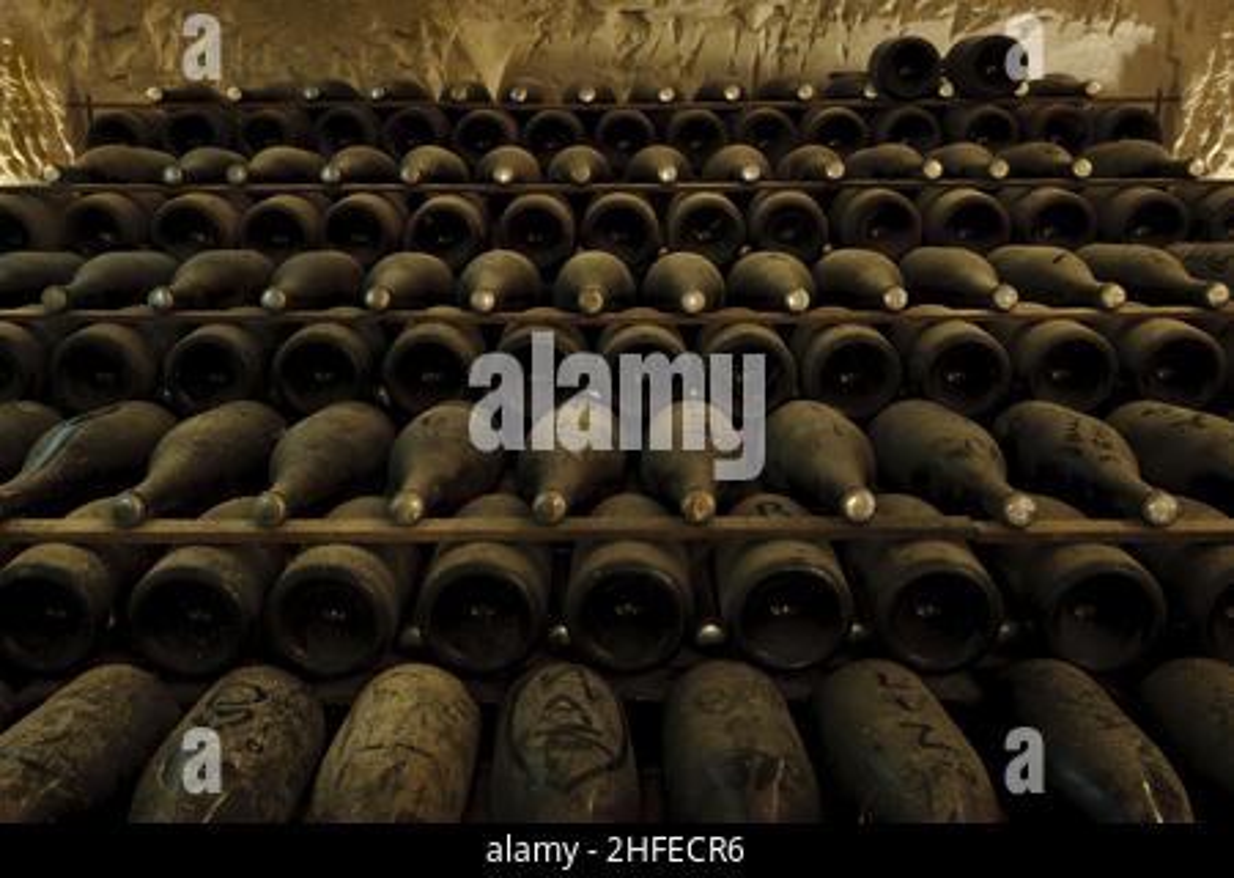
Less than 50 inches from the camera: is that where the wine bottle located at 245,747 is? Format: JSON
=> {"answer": true}
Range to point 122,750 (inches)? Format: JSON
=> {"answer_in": 28.2}
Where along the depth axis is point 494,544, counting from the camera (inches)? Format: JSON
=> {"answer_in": 31.0}
